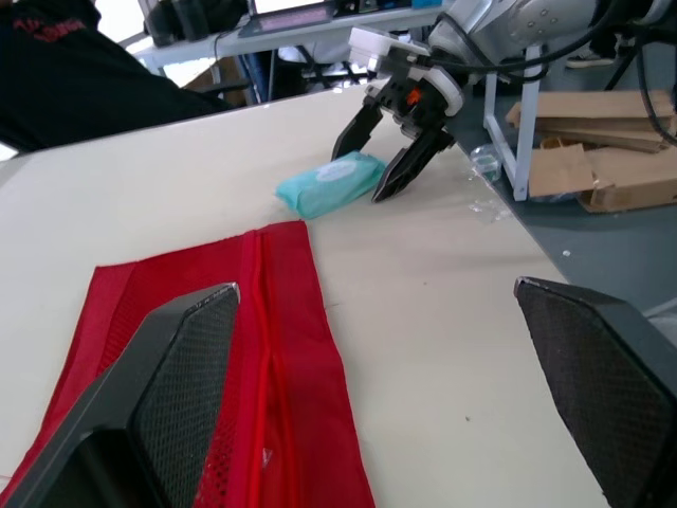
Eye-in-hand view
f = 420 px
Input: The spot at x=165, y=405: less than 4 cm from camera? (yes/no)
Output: no
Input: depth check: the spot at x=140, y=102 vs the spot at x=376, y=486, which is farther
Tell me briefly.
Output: The spot at x=140, y=102 lies farther out.
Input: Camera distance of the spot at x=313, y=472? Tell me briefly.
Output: Close to 19.0 cm.
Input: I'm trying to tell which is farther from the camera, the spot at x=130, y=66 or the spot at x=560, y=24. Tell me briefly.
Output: The spot at x=130, y=66 lies farther out.
